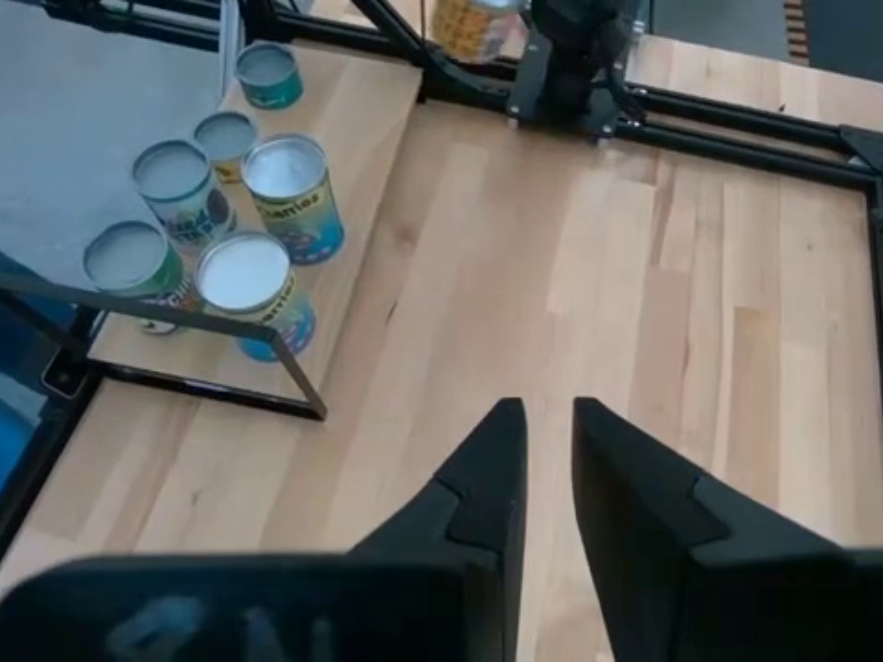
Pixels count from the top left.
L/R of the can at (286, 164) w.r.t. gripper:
Left.
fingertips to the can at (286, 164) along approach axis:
40.2 cm.
